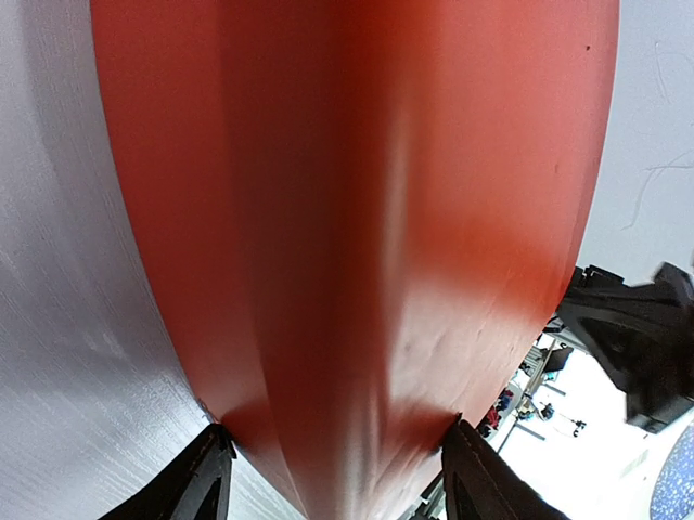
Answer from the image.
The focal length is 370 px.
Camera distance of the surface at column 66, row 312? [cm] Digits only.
6.2
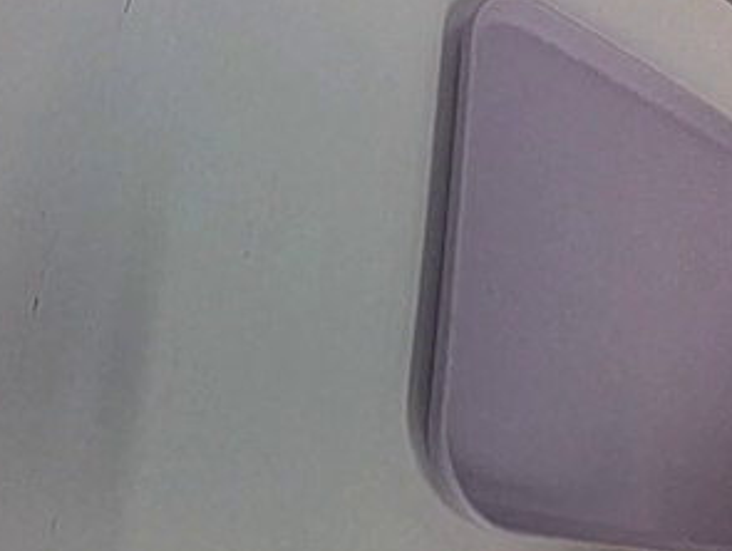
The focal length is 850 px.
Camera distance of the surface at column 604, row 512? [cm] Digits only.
30.7
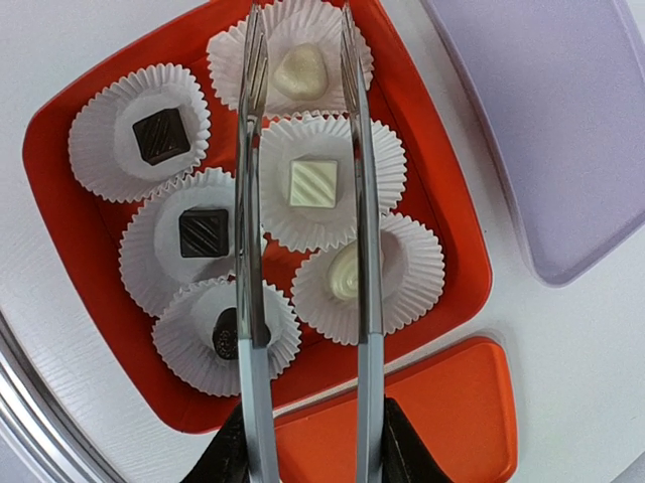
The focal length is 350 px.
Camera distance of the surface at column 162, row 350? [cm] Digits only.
18.0
